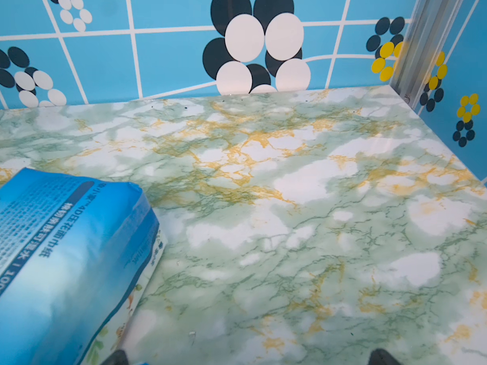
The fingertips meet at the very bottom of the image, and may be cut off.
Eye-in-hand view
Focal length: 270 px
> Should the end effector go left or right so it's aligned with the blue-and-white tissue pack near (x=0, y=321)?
Left.
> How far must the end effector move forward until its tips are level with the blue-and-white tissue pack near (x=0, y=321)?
About 0.016 metres.
